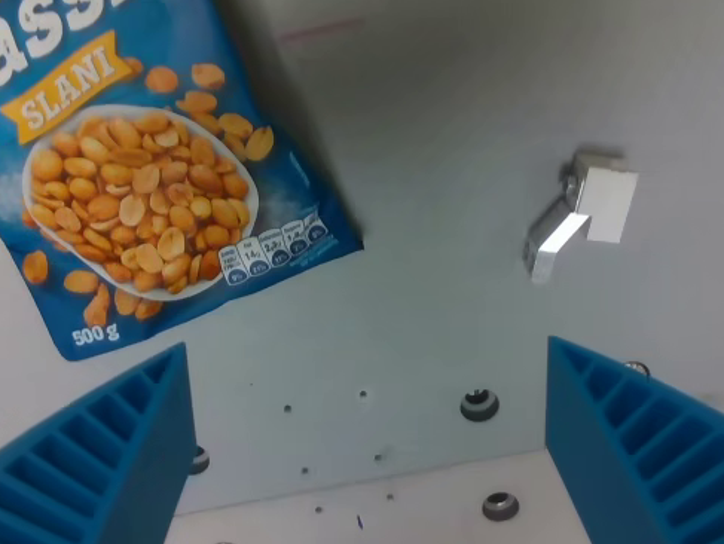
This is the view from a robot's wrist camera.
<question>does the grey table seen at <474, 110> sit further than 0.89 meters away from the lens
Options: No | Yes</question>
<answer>No</answer>
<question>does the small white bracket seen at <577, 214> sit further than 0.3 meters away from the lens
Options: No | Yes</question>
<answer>Yes</answer>
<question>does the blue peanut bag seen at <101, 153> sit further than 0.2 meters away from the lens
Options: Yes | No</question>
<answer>Yes</answer>
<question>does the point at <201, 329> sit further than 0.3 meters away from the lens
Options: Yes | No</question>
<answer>Yes</answer>
